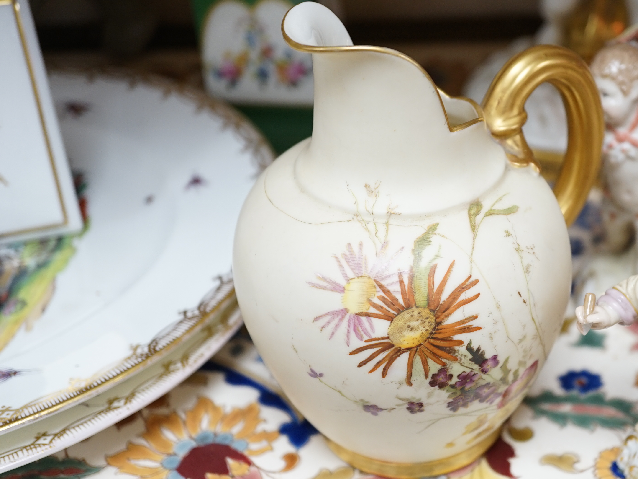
| the gold jug handle at (575, 109) - width (metres) | 0.036 |
| the gold foot band on jug at (413, 466) distance from viewpoint (metres) | 0.468 |
